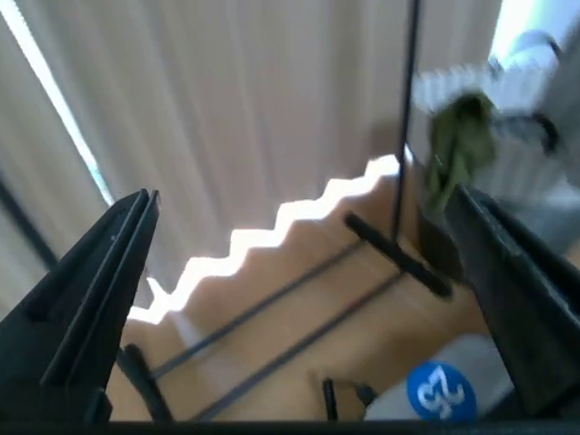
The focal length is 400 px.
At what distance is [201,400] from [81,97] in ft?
2.293

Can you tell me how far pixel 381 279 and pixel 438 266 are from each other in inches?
6.28

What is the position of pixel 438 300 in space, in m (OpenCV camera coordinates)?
(0.385, 0.216, 1.041)

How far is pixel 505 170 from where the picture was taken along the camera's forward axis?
808 millimetres

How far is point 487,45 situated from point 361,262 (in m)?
0.884

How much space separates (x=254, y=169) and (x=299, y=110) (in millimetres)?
197

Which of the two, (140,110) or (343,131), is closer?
(140,110)

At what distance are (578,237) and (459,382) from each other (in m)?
0.499

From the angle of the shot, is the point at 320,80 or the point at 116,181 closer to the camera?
the point at 116,181

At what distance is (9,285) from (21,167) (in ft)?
0.911

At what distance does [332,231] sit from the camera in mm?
1239

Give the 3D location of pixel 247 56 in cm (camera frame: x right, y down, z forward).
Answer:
(-9.6, -35.6, 85.7)

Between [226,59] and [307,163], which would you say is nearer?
[226,59]

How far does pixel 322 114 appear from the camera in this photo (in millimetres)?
1091

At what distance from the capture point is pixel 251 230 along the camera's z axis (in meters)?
1.197

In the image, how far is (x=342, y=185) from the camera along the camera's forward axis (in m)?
1.324

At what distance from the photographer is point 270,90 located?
960mm

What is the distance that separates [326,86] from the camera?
1.048 meters

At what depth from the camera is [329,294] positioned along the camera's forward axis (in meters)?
1.079

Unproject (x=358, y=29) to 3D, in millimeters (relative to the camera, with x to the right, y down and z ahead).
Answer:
(174, -485, 1013)

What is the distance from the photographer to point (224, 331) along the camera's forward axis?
101.7 centimetres

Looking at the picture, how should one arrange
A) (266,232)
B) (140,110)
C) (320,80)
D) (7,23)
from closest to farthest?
(7,23) < (140,110) < (320,80) < (266,232)

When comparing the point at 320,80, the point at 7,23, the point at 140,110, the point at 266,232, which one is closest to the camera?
the point at 7,23
